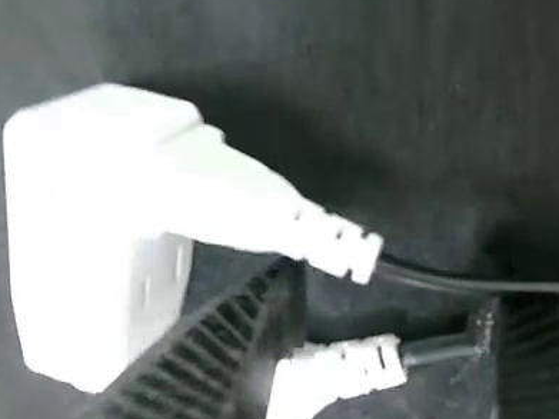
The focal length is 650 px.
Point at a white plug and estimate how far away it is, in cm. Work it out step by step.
Pixel: (332, 375)
Opposite edges: (309, 343), (335, 401)
Size in the image = √((335 - 309)² + (401 - 343)²) = 64 px
Real size ≈ 1.2 cm
Depth = focal length × real size / size in the image = 650 × 1.2 / 64 = 12.2 cm
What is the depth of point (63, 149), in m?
0.10
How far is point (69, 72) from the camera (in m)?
0.12
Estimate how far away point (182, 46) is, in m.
0.11
